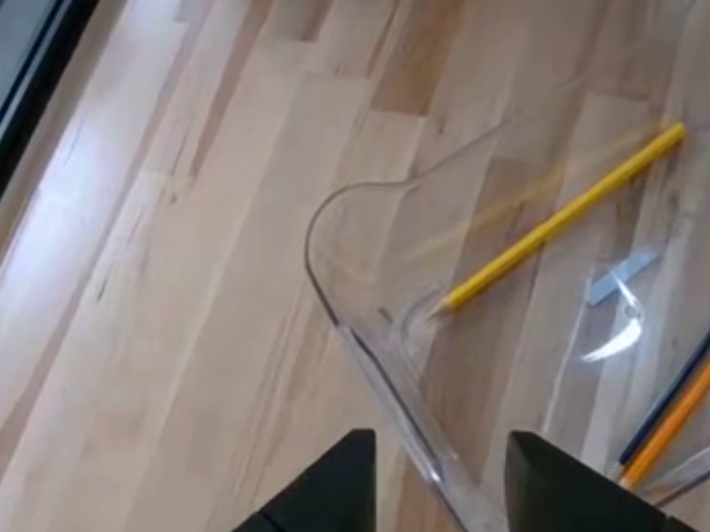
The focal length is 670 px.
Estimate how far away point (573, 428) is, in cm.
33.1
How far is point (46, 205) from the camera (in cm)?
44.1
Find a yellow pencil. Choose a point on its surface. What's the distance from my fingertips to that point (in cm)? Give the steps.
Where the fingertips would meet: at (453, 465), depth ≈ 11.0 cm
Yellow pencil: at (498, 269), depth ≈ 36.1 cm
Ahead = object depth - fingertip depth = 36.1 - 11.0 = 25.1 cm
Right of the fingertips ≈ 4.8 cm
Down from the fingertips ≈ -6.3 cm
Straight-line distance = √(ahead² + right² + down²) = √(25.1² + 4.8² + (-6.3)²) = 26.3 cm
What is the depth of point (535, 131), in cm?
38.6
